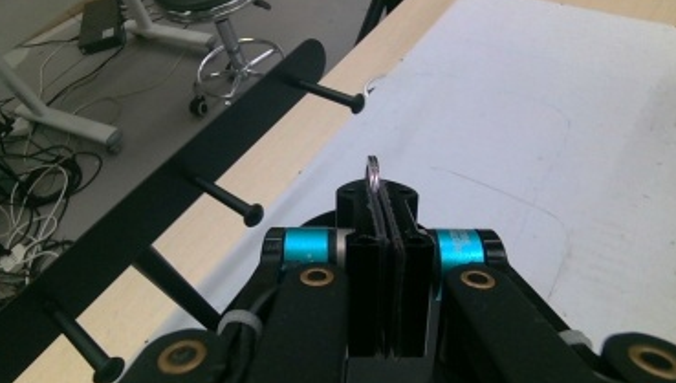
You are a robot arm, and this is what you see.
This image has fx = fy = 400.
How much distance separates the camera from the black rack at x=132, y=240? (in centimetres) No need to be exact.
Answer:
15 centimetres
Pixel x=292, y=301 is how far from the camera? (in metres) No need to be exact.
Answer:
0.07 metres
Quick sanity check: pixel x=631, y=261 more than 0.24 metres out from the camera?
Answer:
yes
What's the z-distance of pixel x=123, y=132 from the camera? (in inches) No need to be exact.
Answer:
58 inches
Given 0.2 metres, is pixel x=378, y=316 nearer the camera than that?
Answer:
yes
